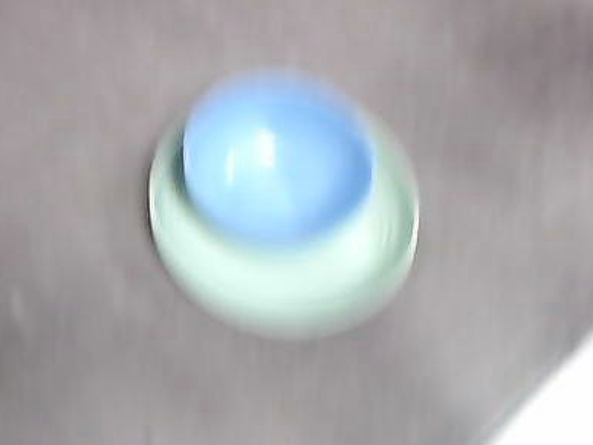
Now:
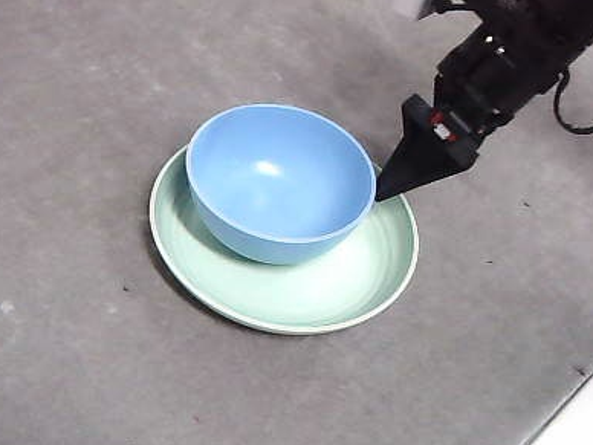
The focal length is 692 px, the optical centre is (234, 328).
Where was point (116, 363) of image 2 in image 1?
[125, 360]
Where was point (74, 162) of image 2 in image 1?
[70, 142]
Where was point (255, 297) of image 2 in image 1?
[256, 284]
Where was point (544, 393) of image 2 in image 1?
[535, 369]
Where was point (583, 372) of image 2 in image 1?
[574, 345]
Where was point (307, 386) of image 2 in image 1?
[307, 373]
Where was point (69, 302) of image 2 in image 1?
[76, 298]
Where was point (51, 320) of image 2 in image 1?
[59, 318]
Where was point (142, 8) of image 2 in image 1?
out of view
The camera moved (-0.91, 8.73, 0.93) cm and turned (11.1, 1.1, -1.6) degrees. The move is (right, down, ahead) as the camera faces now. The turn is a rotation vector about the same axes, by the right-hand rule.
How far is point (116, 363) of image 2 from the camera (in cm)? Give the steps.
In image 1: (125, 360)
Lens distortion: small
Without the rotation = (125, 360) rotated by (-11.1, -1.1, 1.6) degrees = (105, 494)
Shift in y = 494 - 363 = 131 px
Pixels from centre = 494 - 328 = 166 px
Depth = (focal length * move down - pixels from centre * move ahead) / shift = (692 * 8.73 - 166 * 0.93) / 131 = (6041.16 - 154.38) / 131 = 5886.78 / 131 = 44.9 cm
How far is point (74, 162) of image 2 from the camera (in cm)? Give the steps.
In image 1: (70, 142)
Lens distortion: small
Without the rotation = (70, 142) rotated by (-11.1, -1.1, 1.6) degrees = (65, 275)
Shift in y = 275 - 162 = 113 px
Pixels from centre = 275 - 328 = -53 px
Depth = (focal length * move down - pixels from centre * move ahead) / shift = (692 * 8.73 - (-53) * 0.93) / 113 = (6041.16 - (-49.29)) / 113 = 6090.45 / 113 = 53.9 cm
